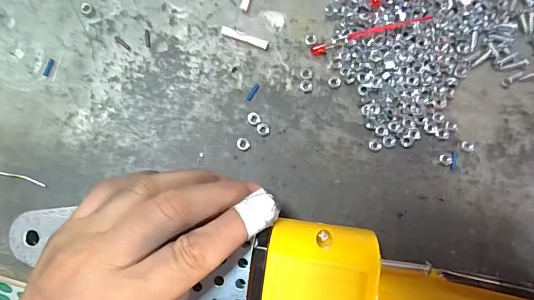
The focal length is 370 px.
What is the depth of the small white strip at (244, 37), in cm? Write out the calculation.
Edge pixels: (220, 29), (267, 46)
True size ≈ 2.9 cm
Size in pixels = √((267 − 220)² + (46 − 29)²) = 50 px
Depth = focal length × true size / size in pixels = 370 × 2.9 / 50 = 21.5 cm
